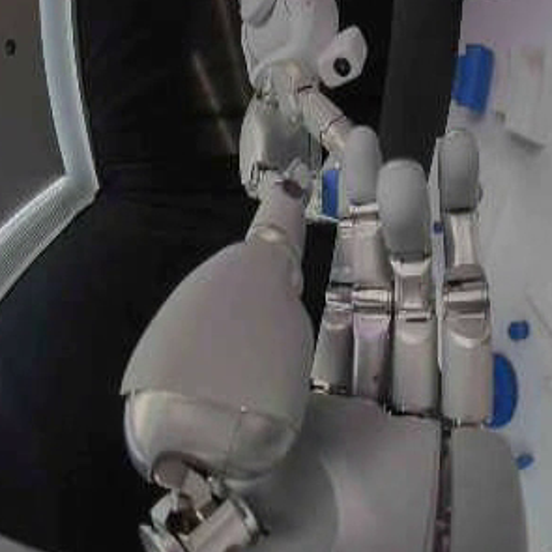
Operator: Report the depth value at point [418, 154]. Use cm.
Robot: Approx. 38.0 cm
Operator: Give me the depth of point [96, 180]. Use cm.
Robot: Approx. 142.3 cm
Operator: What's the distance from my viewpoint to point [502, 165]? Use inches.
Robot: Approx. 6.7 in
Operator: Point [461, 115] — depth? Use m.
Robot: Approx. 0.232 m
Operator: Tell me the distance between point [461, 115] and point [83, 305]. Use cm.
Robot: Approx. 124.1 cm
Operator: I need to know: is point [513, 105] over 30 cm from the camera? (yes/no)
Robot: No
